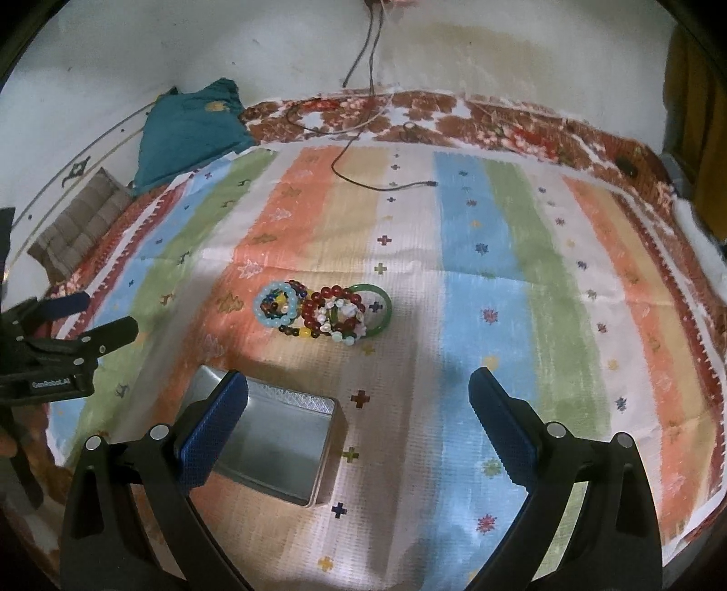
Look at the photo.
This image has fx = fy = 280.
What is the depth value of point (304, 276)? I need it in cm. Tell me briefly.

Maybe 37.3 centimeters.

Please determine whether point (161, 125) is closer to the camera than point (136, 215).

no

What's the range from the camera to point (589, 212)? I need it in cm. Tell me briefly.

Looks like 43.9 centimeters.

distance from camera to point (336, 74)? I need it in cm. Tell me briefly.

Around 74.8 centimeters.

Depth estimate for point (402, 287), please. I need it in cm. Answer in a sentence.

That's 34.5 centimeters.

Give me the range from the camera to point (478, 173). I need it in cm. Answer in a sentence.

Its depth is about 51.5 centimeters.

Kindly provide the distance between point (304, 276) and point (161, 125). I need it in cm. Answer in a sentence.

It's about 91.5 centimeters.

